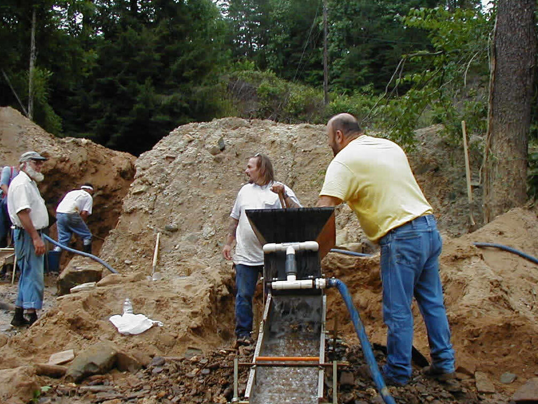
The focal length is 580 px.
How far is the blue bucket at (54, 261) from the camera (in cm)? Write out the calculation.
Opposite edges: (52, 250), (52, 272)
Actual size ≈ 37.2 cm
Size in the image = 272 − 250 = 22 px
Distance = focal length × actual size ÷ size in the image = 580 × 37.2 ÷ 22 = 980.7 cm
